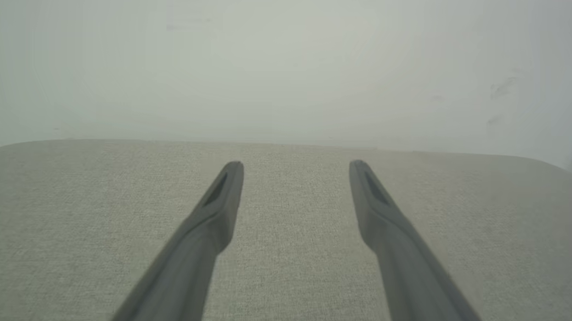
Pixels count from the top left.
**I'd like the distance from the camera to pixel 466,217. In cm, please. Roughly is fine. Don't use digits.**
Thirty-three centimetres

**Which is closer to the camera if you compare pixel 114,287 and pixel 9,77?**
Pixel 114,287

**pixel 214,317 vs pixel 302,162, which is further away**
Pixel 302,162

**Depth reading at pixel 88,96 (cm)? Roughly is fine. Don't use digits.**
Sixty-one centimetres

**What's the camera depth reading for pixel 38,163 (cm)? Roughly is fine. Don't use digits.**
Thirty-eight centimetres

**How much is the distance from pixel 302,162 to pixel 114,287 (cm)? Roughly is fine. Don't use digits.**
Twenty-eight centimetres

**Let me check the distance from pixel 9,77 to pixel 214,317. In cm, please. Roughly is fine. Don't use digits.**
Seventy-one centimetres

